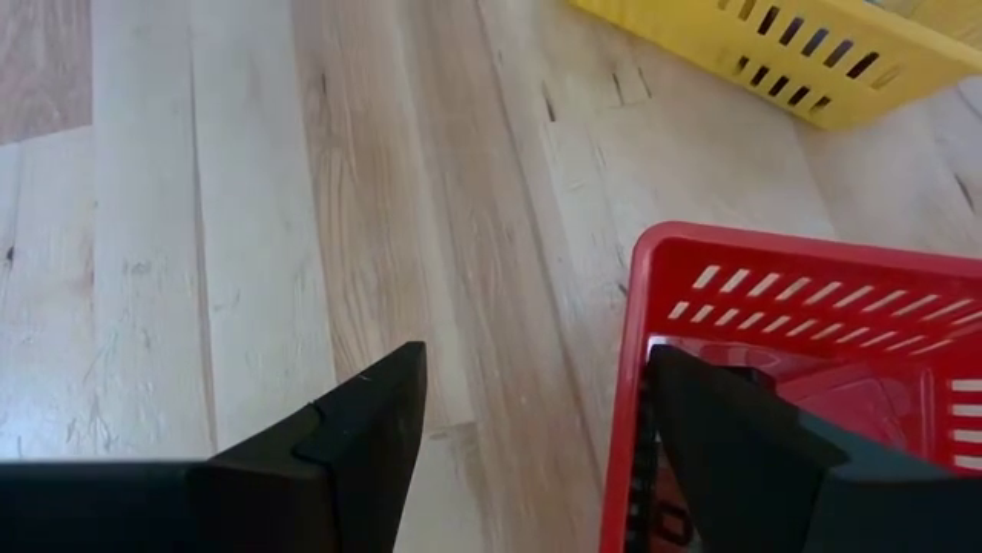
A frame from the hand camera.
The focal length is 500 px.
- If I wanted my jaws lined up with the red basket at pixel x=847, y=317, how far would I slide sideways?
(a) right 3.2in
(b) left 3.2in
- a
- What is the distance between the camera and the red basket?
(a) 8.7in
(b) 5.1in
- b
